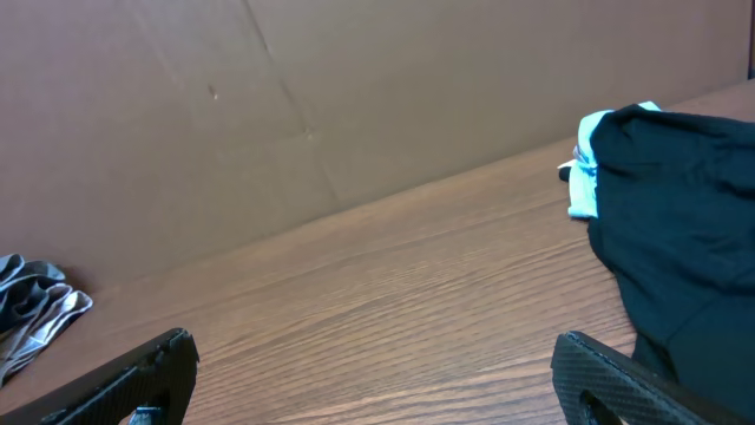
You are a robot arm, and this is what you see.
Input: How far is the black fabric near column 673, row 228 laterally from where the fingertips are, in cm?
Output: 24.4 cm right.
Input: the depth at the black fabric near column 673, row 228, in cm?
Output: 31.1 cm.
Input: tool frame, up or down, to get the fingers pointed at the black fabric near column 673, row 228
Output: Down.
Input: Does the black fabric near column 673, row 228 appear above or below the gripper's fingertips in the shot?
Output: Above.
